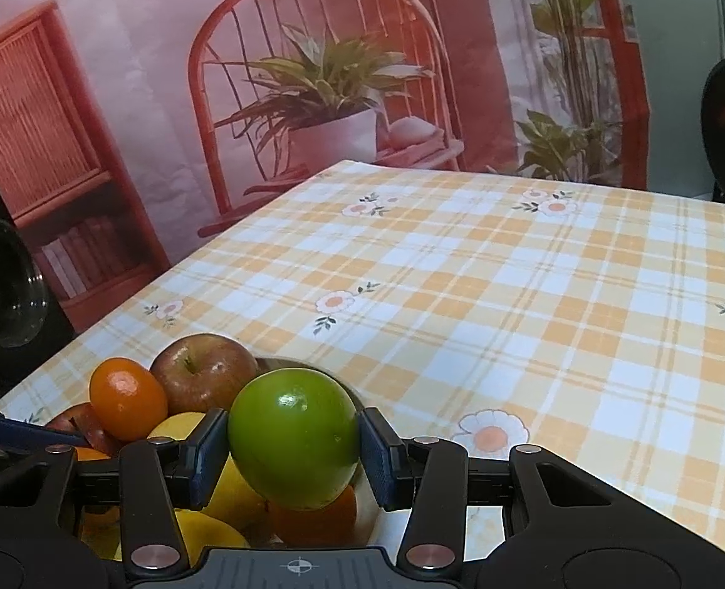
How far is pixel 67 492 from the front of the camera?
2.56 inches

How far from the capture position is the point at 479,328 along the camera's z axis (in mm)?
295

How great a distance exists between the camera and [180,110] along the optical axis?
0.60 meters

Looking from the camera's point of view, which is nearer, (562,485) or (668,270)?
(562,485)

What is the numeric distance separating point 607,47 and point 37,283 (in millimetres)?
1429

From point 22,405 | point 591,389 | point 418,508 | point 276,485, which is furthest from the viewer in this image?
point 22,405

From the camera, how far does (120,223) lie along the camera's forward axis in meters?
0.64

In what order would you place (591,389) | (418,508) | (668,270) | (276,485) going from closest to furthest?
1. (418,508)
2. (276,485)
3. (591,389)
4. (668,270)

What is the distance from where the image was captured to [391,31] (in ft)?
2.10

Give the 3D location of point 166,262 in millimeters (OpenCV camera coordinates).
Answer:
(-307, -52, 692)

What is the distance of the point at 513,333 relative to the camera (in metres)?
0.28

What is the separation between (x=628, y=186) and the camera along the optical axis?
907 mm

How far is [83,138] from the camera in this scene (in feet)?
1.84

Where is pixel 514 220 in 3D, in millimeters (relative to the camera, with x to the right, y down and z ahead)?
(139, -67, 405)

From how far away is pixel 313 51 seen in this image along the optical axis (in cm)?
62.4

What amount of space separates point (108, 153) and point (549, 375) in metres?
0.63

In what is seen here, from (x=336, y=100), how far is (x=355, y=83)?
0.04m

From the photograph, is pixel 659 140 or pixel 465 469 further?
pixel 659 140

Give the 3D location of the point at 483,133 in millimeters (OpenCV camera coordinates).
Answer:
(219, -281, 774)

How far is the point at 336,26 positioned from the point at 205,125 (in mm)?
246

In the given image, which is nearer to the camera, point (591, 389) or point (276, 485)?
point (276, 485)

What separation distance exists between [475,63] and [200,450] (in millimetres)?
778

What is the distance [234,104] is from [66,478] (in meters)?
0.65
